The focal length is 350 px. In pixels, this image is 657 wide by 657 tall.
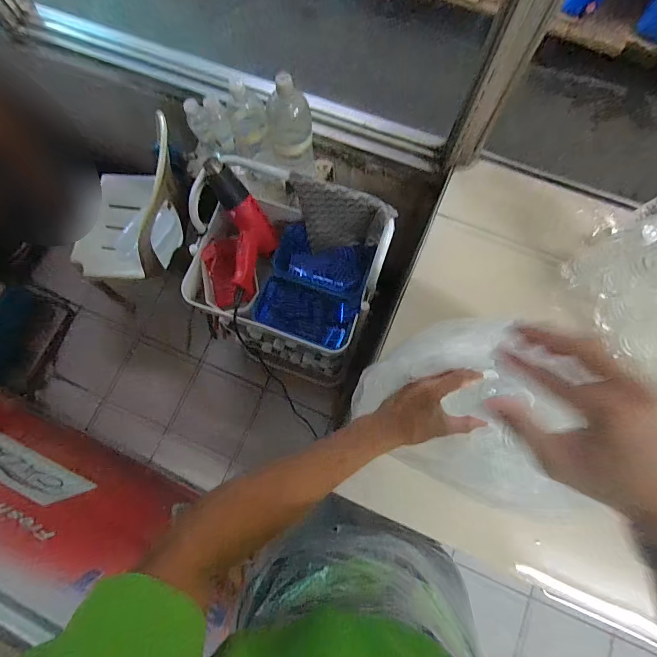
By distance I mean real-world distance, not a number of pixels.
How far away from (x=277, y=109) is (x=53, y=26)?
93.7 cm

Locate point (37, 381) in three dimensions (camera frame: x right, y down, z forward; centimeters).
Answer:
(-126.2, 22.9, 151.2)

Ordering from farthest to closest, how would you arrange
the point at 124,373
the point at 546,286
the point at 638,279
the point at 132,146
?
the point at 124,373
the point at 132,146
the point at 546,286
the point at 638,279

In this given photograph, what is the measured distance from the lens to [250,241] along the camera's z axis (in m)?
0.794

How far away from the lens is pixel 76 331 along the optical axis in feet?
5.203

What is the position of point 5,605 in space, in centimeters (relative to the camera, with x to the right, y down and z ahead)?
(-51.2, 44.0, 55.4)

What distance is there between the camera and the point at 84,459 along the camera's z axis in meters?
1.162

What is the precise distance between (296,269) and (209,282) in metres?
0.212

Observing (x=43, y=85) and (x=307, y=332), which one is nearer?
(x=307, y=332)

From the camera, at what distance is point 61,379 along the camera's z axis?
151.6 centimetres

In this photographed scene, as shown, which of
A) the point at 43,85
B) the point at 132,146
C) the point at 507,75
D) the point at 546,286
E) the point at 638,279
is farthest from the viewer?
the point at 132,146

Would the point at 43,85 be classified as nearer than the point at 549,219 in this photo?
No

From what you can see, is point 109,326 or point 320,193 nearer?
point 320,193

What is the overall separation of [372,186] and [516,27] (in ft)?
1.549

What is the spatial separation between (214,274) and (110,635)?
729 millimetres

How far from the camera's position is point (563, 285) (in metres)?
0.724

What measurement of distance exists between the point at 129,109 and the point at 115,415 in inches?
48.47

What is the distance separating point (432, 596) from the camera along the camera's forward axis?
1.515ft

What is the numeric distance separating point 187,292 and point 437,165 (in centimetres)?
67.4

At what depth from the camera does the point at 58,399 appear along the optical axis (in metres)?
1.465

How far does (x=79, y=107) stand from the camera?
4.174 feet

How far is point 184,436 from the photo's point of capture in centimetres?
146.0

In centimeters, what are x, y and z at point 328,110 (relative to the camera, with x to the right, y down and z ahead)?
(-0.1, -54.4, 87.1)
